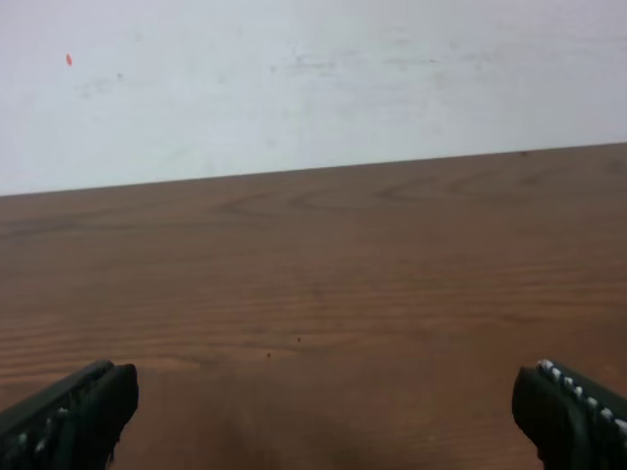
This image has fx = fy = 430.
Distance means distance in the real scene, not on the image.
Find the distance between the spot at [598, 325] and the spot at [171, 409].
Roughly 0.325 m in a straight line.
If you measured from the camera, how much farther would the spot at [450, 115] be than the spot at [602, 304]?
0.253 m farther.
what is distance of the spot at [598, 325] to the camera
Roughly 0.326 m from the viewpoint.
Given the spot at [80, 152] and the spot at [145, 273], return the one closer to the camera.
The spot at [145, 273] is in front.
